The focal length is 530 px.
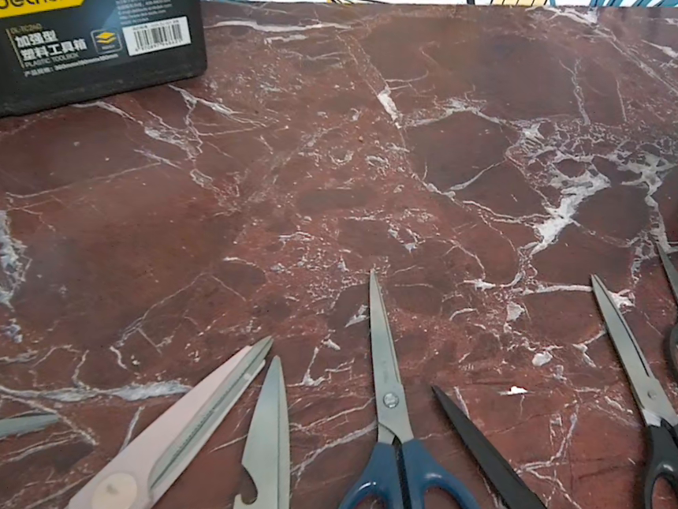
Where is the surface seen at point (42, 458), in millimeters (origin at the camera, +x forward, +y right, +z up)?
(255, -122, -80)

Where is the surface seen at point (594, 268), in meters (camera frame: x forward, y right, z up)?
(0.326, 0.170, -0.009)

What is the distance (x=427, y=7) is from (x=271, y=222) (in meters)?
0.322

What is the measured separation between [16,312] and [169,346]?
0.077m

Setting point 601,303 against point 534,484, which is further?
point 601,303

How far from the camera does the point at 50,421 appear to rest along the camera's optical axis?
26.2 centimetres

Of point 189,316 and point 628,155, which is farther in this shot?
point 628,155

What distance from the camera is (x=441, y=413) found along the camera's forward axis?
266 mm

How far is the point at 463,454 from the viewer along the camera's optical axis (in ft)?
0.834

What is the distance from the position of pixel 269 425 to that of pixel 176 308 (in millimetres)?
84

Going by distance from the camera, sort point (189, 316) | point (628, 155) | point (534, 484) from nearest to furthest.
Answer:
point (534, 484) → point (189, 316) → point (628, 155)

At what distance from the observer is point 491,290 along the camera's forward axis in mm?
314

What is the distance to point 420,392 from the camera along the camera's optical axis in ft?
0.895

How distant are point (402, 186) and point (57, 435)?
0.229 m

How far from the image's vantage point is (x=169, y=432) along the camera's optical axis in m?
0.254

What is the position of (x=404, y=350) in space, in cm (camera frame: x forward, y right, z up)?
(28.8, 3.8, -4.9)

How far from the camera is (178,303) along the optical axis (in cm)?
30.4

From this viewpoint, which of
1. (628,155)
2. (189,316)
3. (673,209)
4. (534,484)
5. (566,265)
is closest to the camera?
(534,484)

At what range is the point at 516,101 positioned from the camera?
1.445 feet

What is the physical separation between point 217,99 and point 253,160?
0.071 m

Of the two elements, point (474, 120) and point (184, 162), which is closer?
point (184, 162)

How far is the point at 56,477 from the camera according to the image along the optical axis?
250 mm

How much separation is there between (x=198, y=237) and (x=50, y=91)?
5.77 inches
